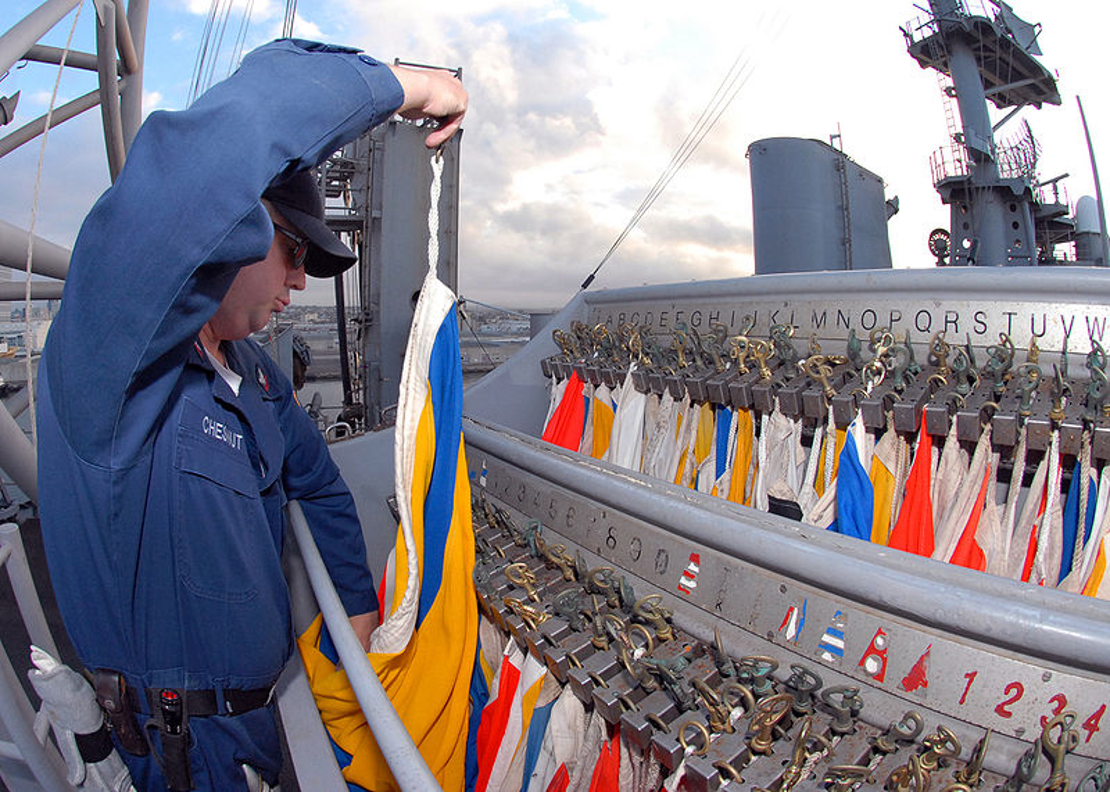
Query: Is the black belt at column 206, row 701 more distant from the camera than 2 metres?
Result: no
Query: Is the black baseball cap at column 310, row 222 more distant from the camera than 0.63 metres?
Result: yes
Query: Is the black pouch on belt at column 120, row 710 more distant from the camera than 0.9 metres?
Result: yes
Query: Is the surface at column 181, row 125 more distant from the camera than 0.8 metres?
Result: yes
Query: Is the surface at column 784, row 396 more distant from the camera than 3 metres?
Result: no
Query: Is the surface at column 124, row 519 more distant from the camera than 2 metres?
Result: no
